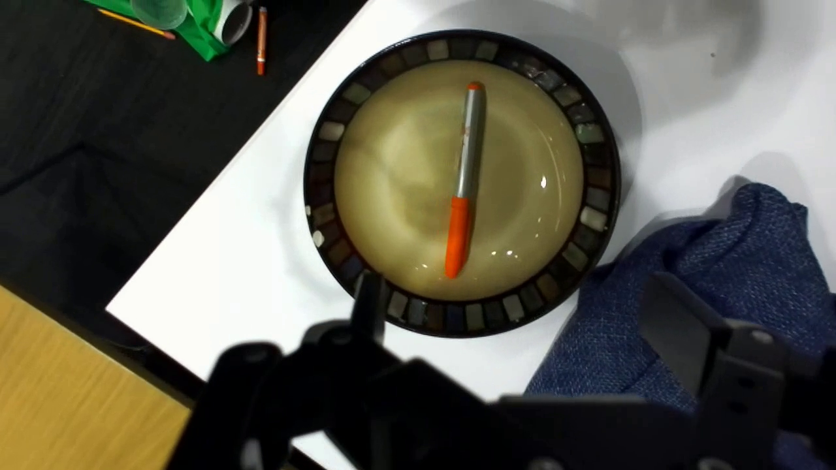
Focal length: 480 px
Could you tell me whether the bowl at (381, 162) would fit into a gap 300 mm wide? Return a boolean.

true

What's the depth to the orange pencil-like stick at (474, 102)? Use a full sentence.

The orange pencil-like stick at (474, 102) is at a depth of 323 mm.

